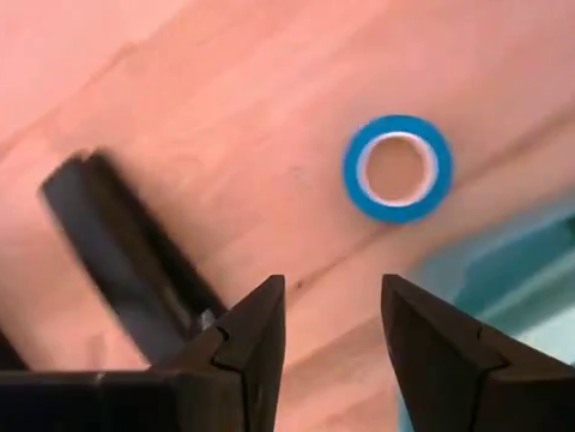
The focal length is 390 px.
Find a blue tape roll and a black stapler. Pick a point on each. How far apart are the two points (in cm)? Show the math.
Blue tape roll: pixel (397, 168), depth ≈ 23.3 cm
Black stapler: pixel (125, 259), depth ≈ 22.7 cm
Gap in the image plane ≈ 17.0 cm
Depth gap = 23.3 - 22.7 = 0.6 cm
Total distance = √(gap in the image plane² + depth gap²) = √(17.0² + 0.6²) = 17.0 cm
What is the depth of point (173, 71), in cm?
25.5
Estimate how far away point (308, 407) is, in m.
0.277
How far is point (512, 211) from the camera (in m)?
0.236
